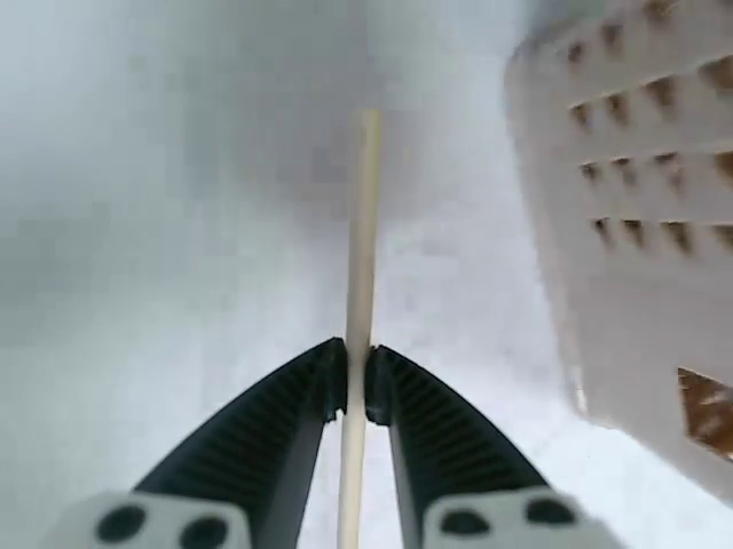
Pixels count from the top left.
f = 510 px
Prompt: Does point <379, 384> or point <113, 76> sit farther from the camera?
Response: point <113, 76>

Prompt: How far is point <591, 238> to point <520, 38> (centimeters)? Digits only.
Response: 6.7

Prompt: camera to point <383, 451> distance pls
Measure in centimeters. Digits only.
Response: 18.4

